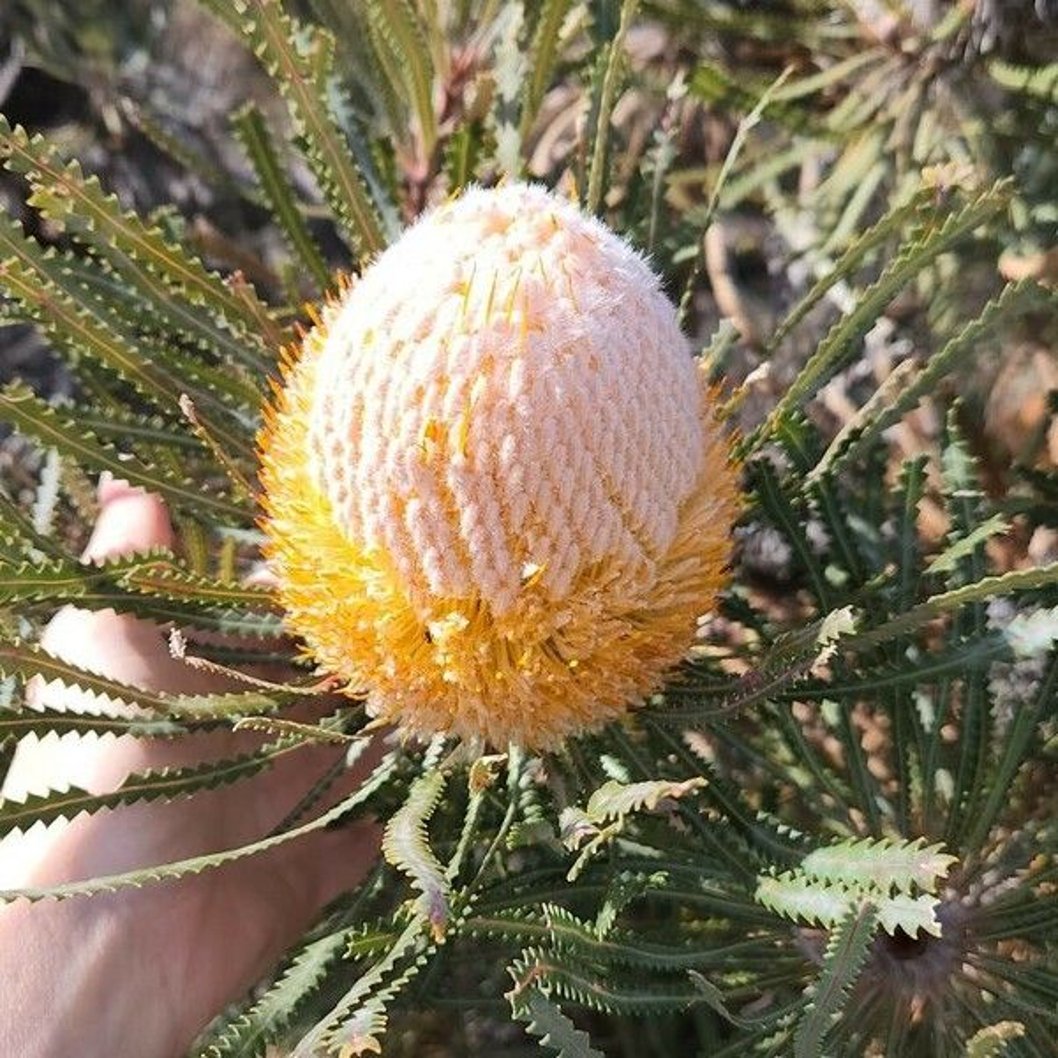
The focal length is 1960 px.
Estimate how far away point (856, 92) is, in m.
0.49
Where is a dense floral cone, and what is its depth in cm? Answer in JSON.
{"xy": [501, 475], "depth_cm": 35.1}
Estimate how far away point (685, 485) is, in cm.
37.1
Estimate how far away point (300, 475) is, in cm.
38.0
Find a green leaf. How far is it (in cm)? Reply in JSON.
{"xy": [879, 300], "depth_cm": 39.5}
